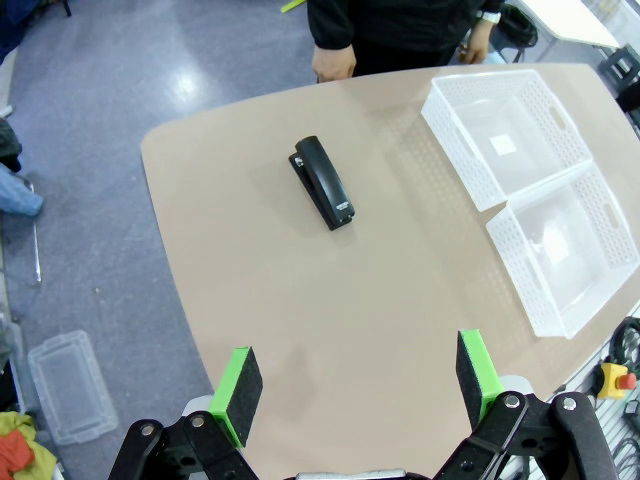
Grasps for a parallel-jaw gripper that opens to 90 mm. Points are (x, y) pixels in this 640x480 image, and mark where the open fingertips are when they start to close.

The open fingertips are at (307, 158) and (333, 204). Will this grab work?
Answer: No

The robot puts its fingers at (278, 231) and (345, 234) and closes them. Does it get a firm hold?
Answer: No

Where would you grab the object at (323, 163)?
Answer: [[293, 187], [345, 175]]

